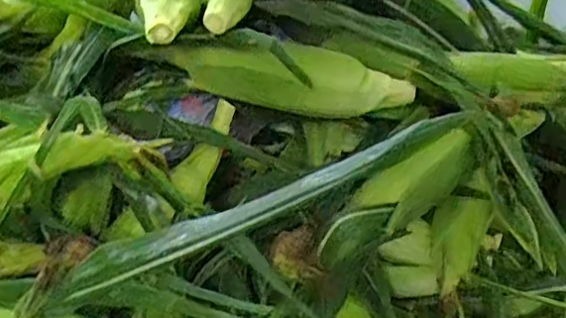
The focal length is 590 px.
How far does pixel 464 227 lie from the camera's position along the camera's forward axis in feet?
1.916

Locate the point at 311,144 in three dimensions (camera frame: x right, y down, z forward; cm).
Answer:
(2.9, -1.5, 59.2)

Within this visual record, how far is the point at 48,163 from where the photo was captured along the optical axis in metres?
0.442

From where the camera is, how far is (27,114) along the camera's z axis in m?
0.440

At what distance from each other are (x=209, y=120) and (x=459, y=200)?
0.257 metres

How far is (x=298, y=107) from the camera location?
1.872 feet

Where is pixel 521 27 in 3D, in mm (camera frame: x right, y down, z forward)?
(266, -147, 657)

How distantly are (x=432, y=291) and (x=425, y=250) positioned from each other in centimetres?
4.1

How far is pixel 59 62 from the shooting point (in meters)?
0.530

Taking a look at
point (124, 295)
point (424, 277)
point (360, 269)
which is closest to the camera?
point (124, 295)

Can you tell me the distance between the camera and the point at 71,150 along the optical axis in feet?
1.426

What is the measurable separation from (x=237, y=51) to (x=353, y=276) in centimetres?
22.3

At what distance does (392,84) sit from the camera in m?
0.600

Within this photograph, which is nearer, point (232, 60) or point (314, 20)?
point (232, 60)

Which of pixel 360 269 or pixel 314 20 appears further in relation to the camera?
pixel 314 20

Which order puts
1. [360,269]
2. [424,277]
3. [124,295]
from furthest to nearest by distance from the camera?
1. [424,277]
2. [360,269]
3. [124,295]

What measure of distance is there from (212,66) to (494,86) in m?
0.277

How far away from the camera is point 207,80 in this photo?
554mm

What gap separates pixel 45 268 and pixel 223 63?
0.764ft

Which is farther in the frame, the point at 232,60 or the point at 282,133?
the point at 282,133

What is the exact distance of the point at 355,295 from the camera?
0.499 m

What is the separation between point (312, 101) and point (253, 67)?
0.250ft

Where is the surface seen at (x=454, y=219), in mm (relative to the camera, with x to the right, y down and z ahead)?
(171, 60, 587)
